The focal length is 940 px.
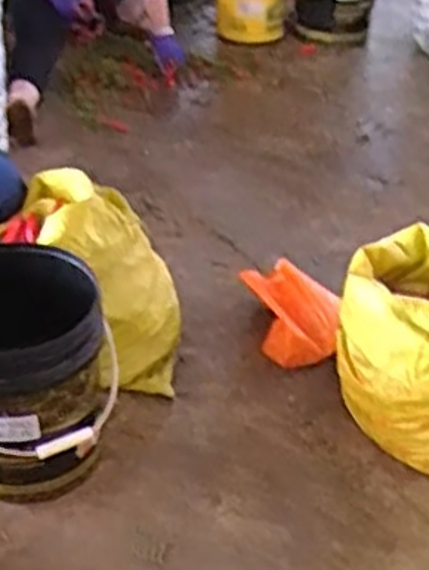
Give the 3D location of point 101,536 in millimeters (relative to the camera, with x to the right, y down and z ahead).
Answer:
(-194, 432, 1583)

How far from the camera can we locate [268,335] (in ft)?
6.303

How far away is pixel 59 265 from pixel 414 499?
29.23 inches

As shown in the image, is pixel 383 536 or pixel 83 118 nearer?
pixel 383 536

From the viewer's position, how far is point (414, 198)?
236.8cm

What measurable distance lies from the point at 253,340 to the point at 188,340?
13.9cm

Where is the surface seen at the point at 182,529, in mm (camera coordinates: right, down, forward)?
(-55, 424, 1601)

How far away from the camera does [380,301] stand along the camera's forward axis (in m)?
1.593

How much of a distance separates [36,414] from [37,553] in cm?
26.0

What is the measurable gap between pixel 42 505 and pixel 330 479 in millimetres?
515

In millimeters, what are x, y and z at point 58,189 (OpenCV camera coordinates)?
(-293, -177, 1790)

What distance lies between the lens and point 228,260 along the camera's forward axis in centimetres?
217.4

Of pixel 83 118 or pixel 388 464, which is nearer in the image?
pixel 388 464

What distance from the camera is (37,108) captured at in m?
2.597

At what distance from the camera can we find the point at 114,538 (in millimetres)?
1585

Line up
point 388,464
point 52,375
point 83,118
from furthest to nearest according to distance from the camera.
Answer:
point 83,118 → point 388,464 → point 52,375

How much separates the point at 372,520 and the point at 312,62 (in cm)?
166.0

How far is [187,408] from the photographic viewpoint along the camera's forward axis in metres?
1.808

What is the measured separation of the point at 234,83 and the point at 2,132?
3.560ft

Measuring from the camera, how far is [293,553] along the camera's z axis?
5.108 feet

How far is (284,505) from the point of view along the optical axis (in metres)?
1.639

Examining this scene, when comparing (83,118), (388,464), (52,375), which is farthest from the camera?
(83,118)
